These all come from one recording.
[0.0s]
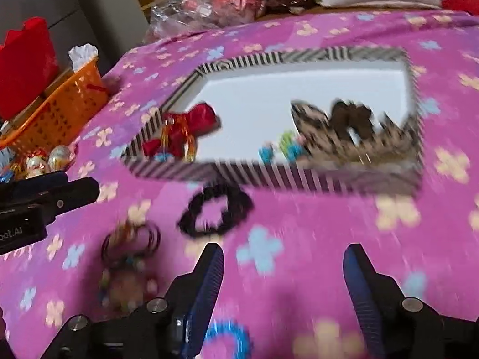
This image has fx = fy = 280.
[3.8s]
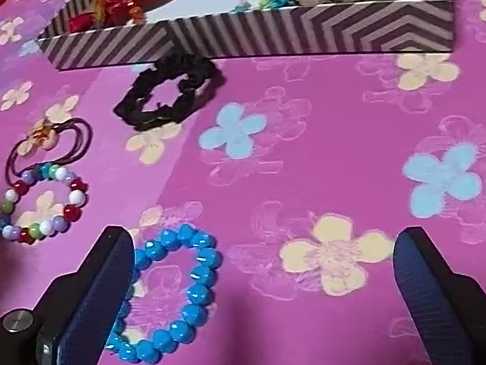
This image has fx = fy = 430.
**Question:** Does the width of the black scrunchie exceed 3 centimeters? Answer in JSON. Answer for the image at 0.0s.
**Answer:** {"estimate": true}

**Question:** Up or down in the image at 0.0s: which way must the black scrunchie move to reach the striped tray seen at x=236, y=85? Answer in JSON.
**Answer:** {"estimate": "up"}

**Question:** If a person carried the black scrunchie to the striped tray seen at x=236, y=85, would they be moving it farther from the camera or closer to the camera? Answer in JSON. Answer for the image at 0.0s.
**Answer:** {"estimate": "farther"}

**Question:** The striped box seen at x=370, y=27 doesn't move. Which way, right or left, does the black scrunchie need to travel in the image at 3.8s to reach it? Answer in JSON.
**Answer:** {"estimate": "right"}

